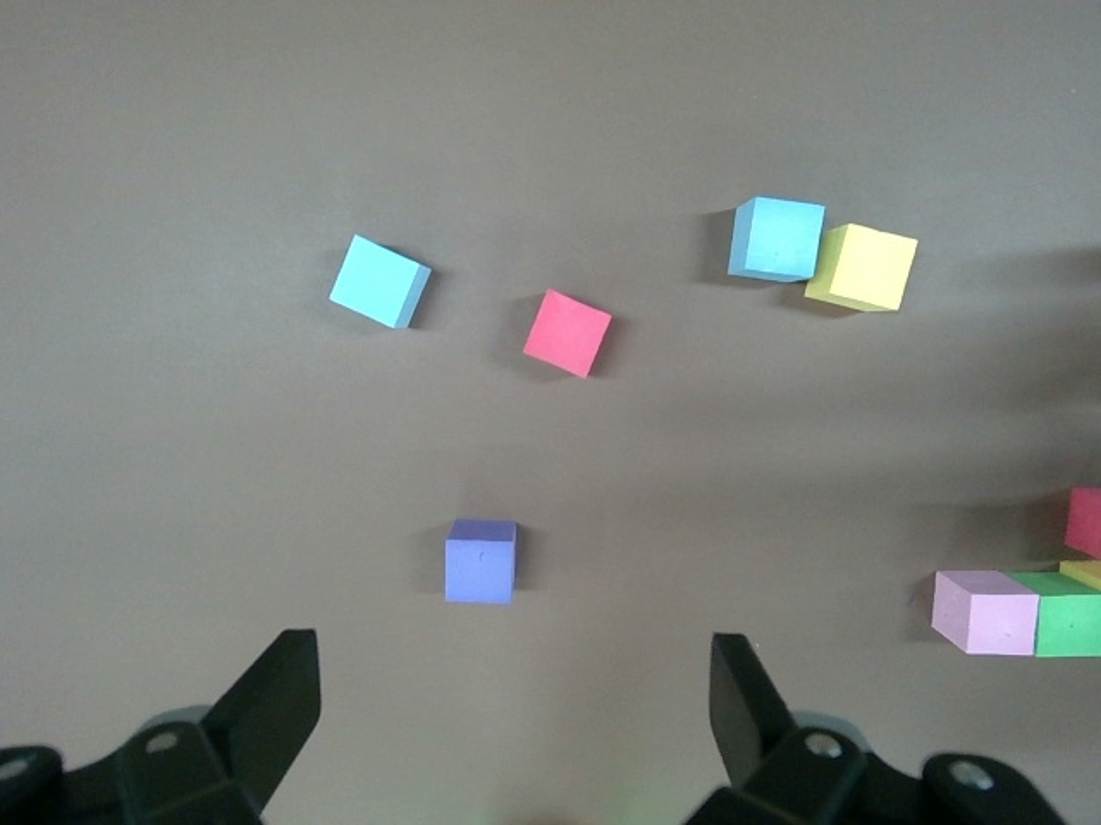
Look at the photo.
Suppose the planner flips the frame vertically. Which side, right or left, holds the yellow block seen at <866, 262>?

right

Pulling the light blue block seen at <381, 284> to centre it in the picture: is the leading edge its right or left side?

right

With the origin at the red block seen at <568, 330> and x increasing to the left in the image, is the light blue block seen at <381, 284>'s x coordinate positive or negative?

positive

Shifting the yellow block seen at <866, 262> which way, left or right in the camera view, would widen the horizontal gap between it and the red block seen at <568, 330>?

right

